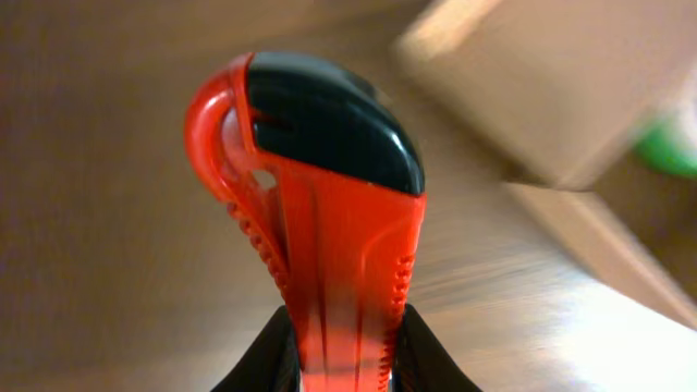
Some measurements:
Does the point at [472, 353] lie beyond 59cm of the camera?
No.

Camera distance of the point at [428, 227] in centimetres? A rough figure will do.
~33cm.

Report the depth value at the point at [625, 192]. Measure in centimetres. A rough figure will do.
~32cm.

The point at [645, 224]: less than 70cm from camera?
Yes.

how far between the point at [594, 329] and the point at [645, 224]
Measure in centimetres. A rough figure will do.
~11cm.

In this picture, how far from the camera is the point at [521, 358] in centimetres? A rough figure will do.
~34cm.

